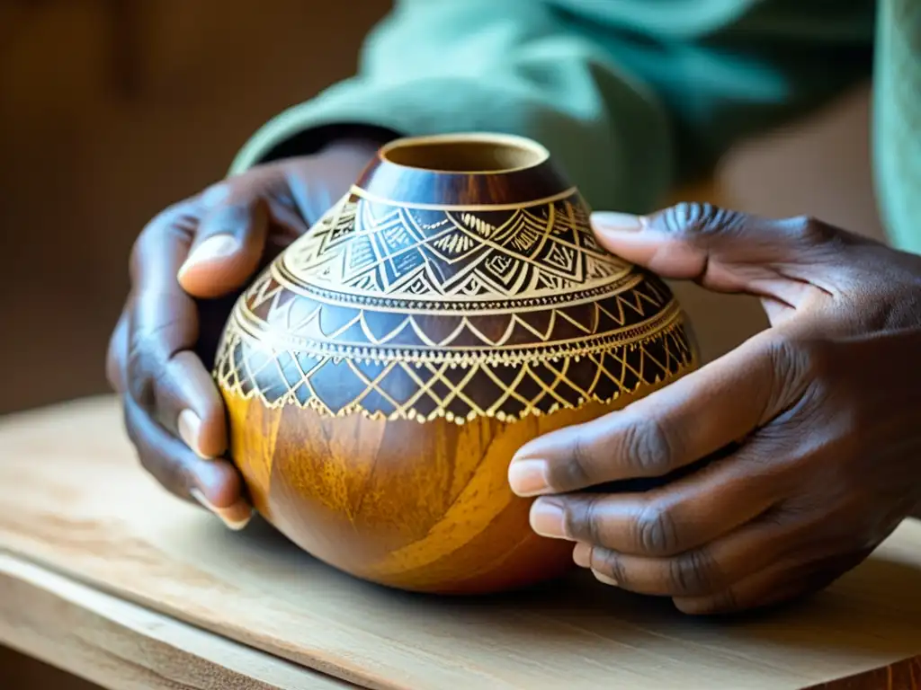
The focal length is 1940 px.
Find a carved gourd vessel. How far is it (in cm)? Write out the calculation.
Pixel: (435, 362)
Endpoints: (299, 543), (568, 186)
Size in pixels = √((568 − 299)² + (543 − 186)²) = 447 px
Physical size ≈ 13.4 cm
Distance = focal length × physical size ÷ size in pixels = 1940 × 13.4 ÷ 447 = 58.2 cm
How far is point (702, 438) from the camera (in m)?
0.560
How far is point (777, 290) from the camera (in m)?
0.609
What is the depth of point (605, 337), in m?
0.581
